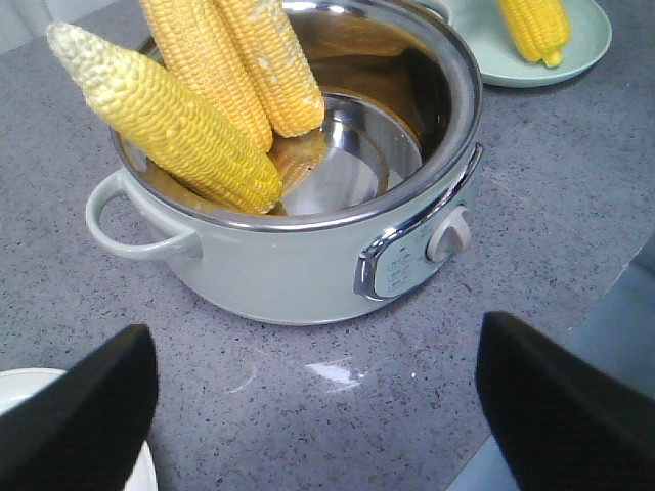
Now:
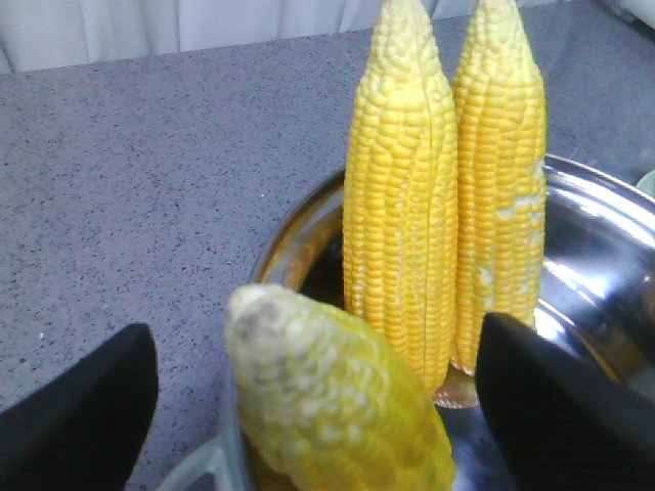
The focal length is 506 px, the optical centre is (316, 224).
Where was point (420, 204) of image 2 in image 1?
[189, 20]
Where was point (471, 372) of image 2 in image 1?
[292, 134]
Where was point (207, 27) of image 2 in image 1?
[69, 1]
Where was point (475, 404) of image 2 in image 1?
[311, 160]
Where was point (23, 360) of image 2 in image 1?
[18, 243]
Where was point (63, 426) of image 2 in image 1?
on the gripper
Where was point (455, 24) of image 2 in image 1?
out of view
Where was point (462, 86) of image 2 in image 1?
out of view
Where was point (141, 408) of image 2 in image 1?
on the gripper
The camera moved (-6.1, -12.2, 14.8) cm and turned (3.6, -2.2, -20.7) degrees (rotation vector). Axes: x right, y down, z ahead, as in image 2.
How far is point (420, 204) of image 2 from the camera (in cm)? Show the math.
Same point in image 1: (189, 20)
Lens distortion: small
With the camera's turn undone = (189, 20) rotated by (-3.6, 2.2, 20.7) degrees = (284, 30)
Parallax in y = 30 − 204 = -174 px
Pixels from centre = 30 − 224 = -194 px
Depth = (focal length × move down − pixels from centre × move ahead) ÷ parallax = (506 × (-12.2) − (-194) × 14.8) ÷ (-174) = (-6173.2 − (-2871.2)) ÷ (-174) = -3302 ÷ (-174) = 19.0 cm
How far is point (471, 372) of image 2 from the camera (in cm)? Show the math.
Same point in image 1: (292, 134)
Lens distortion: small
With the camera's turn undone = (292, 134) rotated by (-3.6, 2.2, 20.7) degrees = (339, 167)
Parallax in y = 167 − 372 = -205 px
Pixels from centre = 167 − 224 = -57 px
Depth = (focal length × move down − pixels from centre × move ahead) ÷ parallax = (506 × (-12.2) − (-57) × 14.8) ÷ (-205) = (-6173.2 − (-843.6)) ÷ (-205) = -5329.6 ÷ (-205) = 26.0 cm
